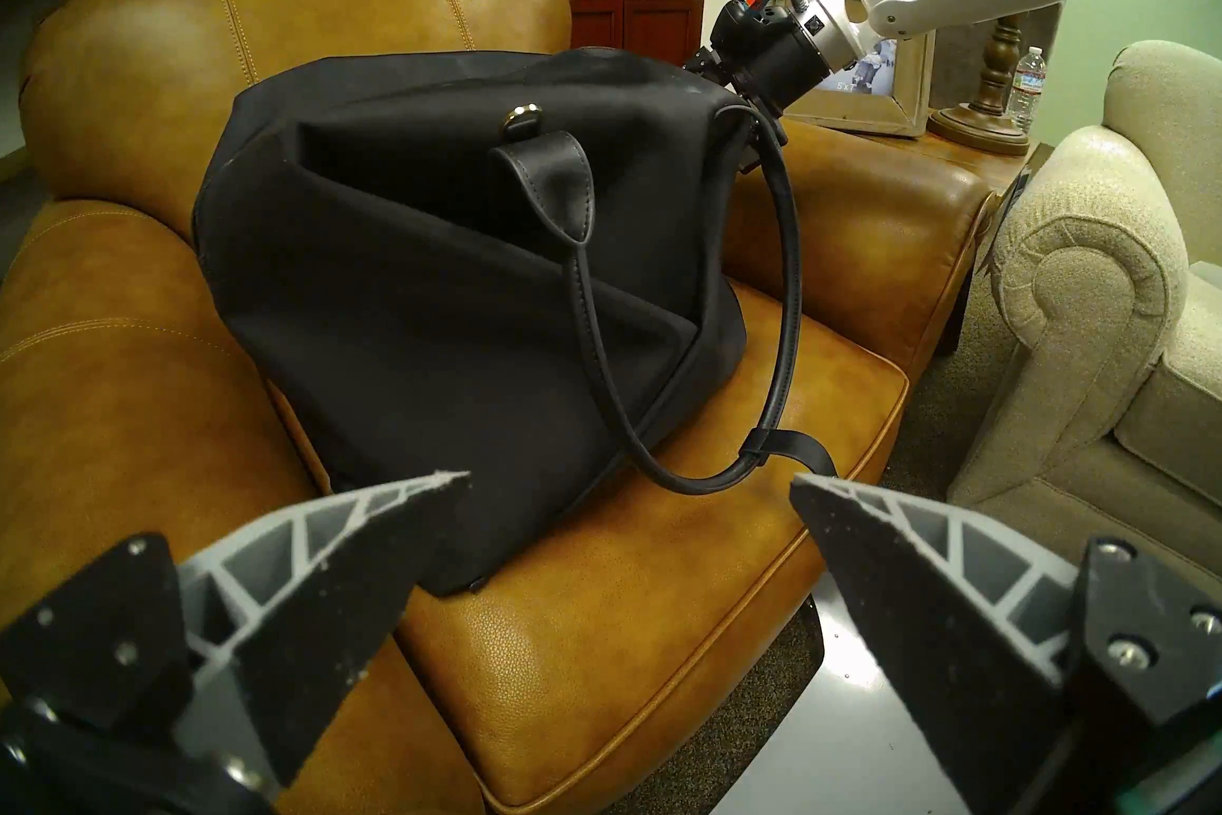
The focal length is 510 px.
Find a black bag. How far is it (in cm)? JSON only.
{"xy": [414, 223], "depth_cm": 20.4}
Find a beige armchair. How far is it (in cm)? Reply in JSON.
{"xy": [1089, 263], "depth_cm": 57.0}
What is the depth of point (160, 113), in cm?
45.7
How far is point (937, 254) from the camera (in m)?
0.52
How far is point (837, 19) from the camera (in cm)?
39.0
